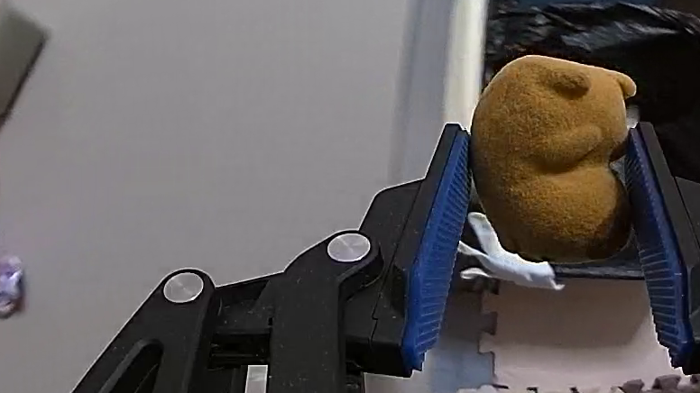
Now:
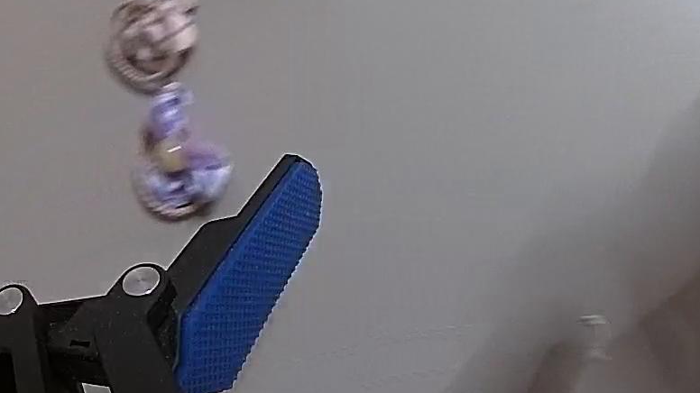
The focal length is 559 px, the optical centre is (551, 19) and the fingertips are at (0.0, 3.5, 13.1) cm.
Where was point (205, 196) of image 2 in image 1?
[12, 295]
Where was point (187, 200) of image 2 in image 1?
[7, 299]
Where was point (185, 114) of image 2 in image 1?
out of view
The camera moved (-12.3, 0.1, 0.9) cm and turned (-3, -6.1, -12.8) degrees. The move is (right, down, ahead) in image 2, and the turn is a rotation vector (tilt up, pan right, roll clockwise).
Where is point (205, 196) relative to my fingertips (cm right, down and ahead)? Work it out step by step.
Same point in image 1: (12, 295)
Lens distortion: too large to triangulate
Depth ≈ 14.3 cm
Right of the camera ≈ -10.8 cm
Down from the camera ≈ 5.5 cm
From the fingertips = (right, down, depth) − fingertips = (-10.8, 5.5, 14.3) − (0.0, 3.5, 13.1) = (-10.8, 2.0, 1.2) cm
Would the fingertips close on that exact spot? no
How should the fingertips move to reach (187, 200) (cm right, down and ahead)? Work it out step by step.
Same point in image 1: (7, 299)
Lens distortion: too large to triangulate
Depth ≈ 14.5 cm
Right of the camera ≈ -11.8 cm
Down from the camera ≈ 5.8 cm
From the fingertips = (right, down, depth) − fingertips = (-11.8, 5.8, 14.5) − (0.0, 3.5, 13.1) = (-11.8, 2.3, 1.4) cm
Would the fingertips close on that exact spot? no
